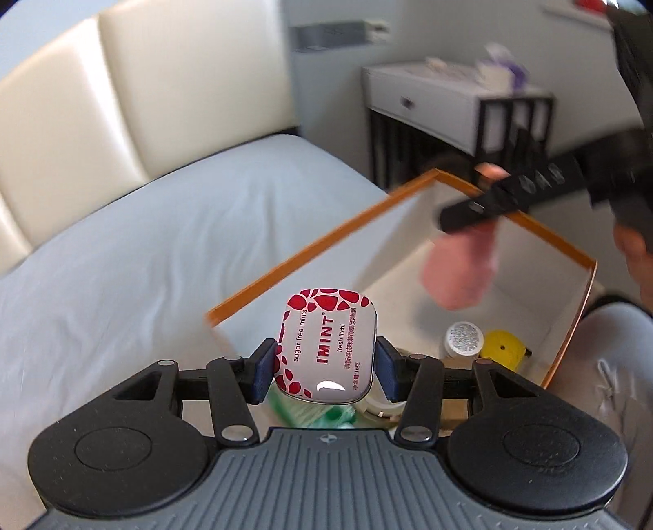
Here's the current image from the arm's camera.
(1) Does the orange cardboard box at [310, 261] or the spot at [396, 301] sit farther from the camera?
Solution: the spot at [396, 301]
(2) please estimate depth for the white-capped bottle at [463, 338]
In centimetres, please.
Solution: 26 cm
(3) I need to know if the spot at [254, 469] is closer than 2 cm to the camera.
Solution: no
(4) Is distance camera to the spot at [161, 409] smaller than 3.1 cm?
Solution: no
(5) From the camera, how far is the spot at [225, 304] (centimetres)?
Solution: 23 cm
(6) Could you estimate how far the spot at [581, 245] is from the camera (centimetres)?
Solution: 77 cm
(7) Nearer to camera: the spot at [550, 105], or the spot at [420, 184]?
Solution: the spot at [420, 184]
